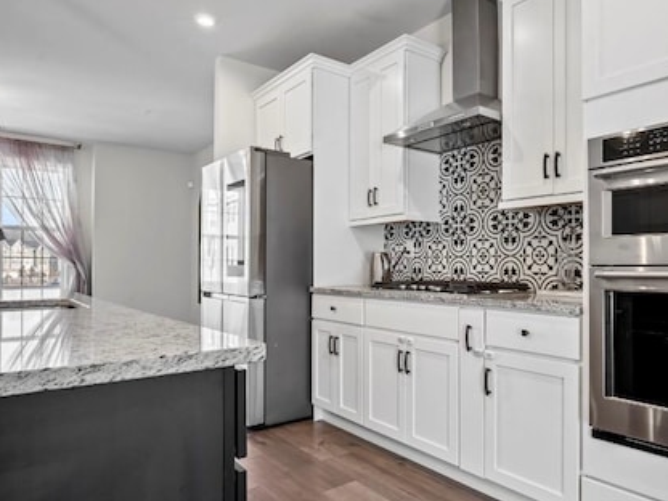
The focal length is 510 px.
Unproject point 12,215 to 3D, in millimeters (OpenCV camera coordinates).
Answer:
(-3922, -412, 6818)

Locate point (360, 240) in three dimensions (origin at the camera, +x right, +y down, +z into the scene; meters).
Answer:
(0.21, -0.07, 3.75)

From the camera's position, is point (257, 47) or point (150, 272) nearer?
point (257, 47)

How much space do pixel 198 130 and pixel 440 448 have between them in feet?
16.9

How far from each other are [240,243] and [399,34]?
1855mm

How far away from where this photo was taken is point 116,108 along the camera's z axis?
5.63m

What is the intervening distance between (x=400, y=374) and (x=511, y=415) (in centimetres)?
73

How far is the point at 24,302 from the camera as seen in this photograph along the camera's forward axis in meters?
2.32

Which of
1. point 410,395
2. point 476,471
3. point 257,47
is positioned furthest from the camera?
point 257,47

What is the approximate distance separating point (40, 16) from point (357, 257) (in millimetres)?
2615

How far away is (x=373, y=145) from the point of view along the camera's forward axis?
3.49m

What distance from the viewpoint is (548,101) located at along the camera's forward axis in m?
2.31

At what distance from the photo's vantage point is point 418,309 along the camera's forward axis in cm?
257

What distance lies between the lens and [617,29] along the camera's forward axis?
68.7 inches

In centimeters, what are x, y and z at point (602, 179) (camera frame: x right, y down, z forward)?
(98, -26, 176)

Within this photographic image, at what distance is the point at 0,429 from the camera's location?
831 millimetres

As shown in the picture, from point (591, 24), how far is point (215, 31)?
8.86 feet

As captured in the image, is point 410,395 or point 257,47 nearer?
point 410,395

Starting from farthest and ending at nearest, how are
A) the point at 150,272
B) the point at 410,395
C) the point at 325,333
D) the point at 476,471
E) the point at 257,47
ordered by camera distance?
1. the point at 150,272
2. the point at 257,47
3. the point at 325,333
4. the point at 410,395
5. the point at 476,471

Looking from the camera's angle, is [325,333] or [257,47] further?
[257,47]

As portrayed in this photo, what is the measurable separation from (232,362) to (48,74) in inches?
186

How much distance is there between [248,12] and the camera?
11.3 feet

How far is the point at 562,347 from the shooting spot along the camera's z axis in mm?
1864
